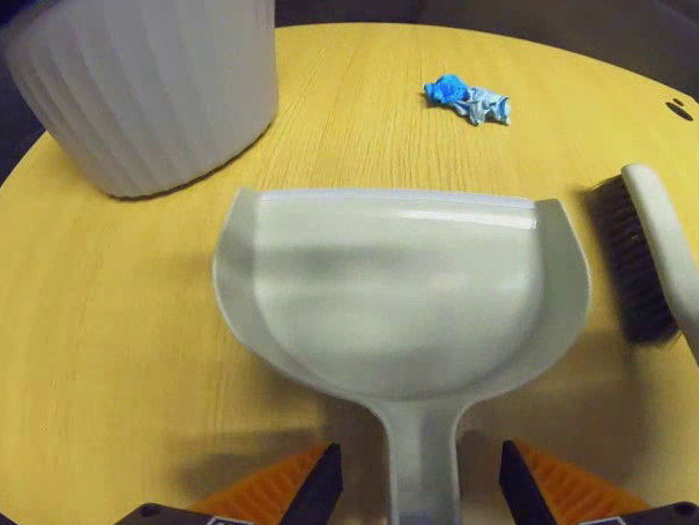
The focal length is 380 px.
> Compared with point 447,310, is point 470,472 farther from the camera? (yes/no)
No
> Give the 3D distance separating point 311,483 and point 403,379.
7.3 centimeters
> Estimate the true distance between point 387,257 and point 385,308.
3.1 centimeters
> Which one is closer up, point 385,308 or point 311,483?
Point 311,483
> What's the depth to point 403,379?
15.6 centimeters
